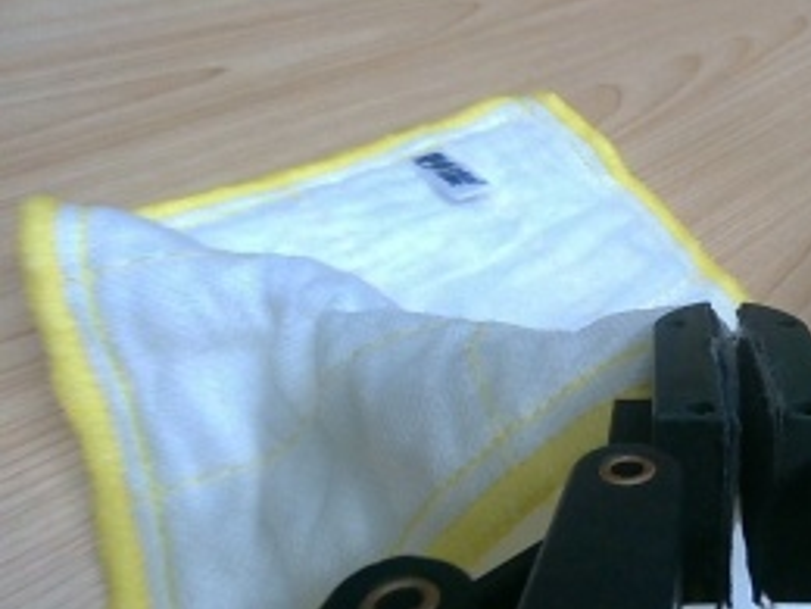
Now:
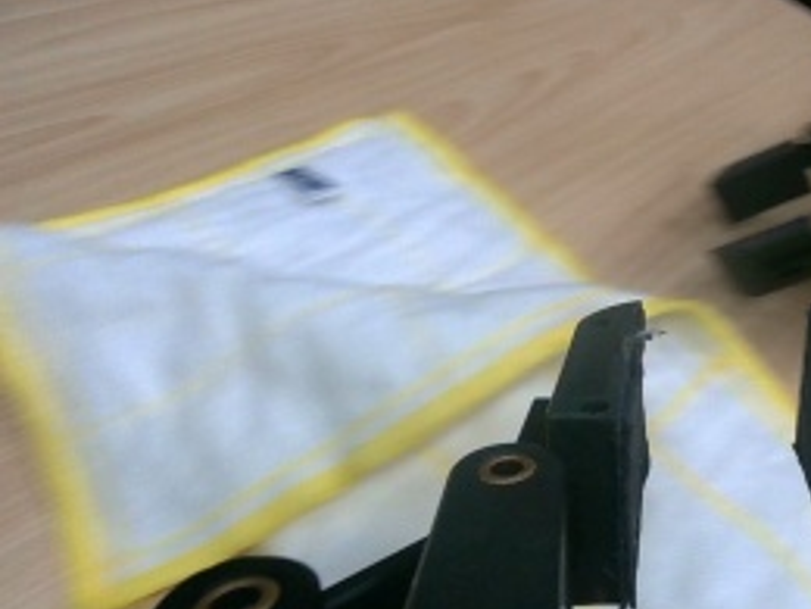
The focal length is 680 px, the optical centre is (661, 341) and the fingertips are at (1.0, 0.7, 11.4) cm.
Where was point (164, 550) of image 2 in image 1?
out of view
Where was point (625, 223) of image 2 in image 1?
[799, 254]
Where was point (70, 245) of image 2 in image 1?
[180, 234]
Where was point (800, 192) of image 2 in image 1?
out of view
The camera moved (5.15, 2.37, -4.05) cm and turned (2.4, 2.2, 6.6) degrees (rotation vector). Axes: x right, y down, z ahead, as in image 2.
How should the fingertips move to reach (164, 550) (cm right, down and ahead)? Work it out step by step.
Match in image 1: out of view, so can't triangulate
Depth by eye ≈ 16.6 cm
Right of the camera ≈ -12.3 cm
Down from the camera ≈ 5.2 cm
From the fingertips = (right, down, depth) - fingertips = (-12.3, 5.2, 16.6) - (1.0, 0.7, 11.4) = (-13.3, 4.5, 5.2) cm
Between the fingers? no
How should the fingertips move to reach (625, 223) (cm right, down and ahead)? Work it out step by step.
Match in image 1: (799, 254)
Lens distortion: small
With the camera's turn undone = (799, 254) rotated by (-2.4, -2.2, -6.6) degrees = (762, 270)
Shift in x = 762 - 625 = 137 px
Pixels from centre = 762 - 661 = 101 px
Depth = (focal length * move right - pixels from centre * move ahead) / shift = (680 * 5.15 - 101 * (-4.05)) / 137 = (3502 - (-409.05)) / 137 = 3911.05 / 137 = 28.5 cm
Right of the camera = (x - centre x) * depth / focal length = (625 - 661) * 28.5 / 680 = -1.5 cm
Down from the camera = (y - centre y) * depth / focal length = (223 - 341) * 28.5 / 680 = -4.9 cm
From the fingertips = (right, down, depth) - fingertips = (-1.5, -4.9, 28.5) - (1.0, 0.7, 11.4) = (-2.5, -5.6, 17.1) cm
Between the fingers? no
